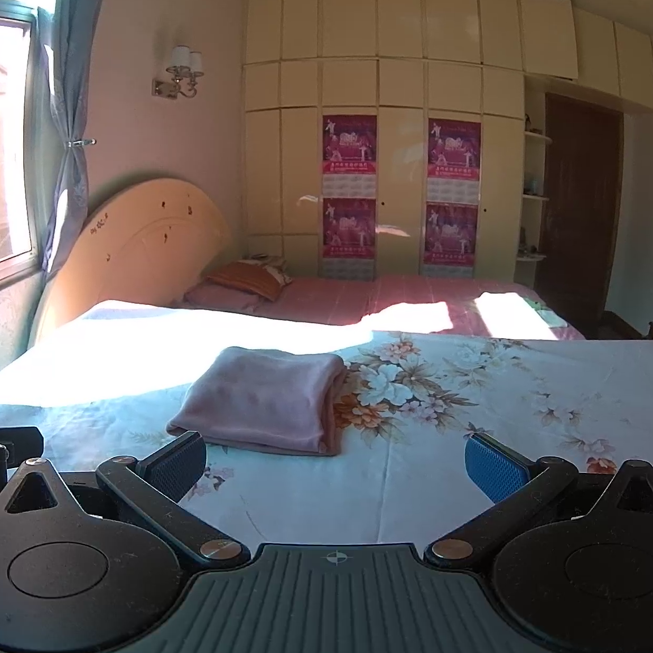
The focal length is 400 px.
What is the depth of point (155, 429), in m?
0.562
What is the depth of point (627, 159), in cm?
265.7
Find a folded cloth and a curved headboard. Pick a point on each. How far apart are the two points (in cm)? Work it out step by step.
Folded cloth: pixel (262, 398), depth: about 60.4 cm
Curved headboard: pixel (136, 239), depth: about 149.7 cm
Gap in the image plane: about 91.0 cm
Depth gap = 149.7 - 60.4 = 89.3 cm
Total distance = sqrt(gap in the image plane^2 + depth gap^2) = sqrt(91.0^2 + 89.3^2) = 127.5 cm
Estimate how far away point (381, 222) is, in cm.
279.5
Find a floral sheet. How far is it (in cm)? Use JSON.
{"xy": [521, 398], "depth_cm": 64.6}
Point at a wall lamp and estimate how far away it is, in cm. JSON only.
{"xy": [180, 73], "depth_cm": 146.5}
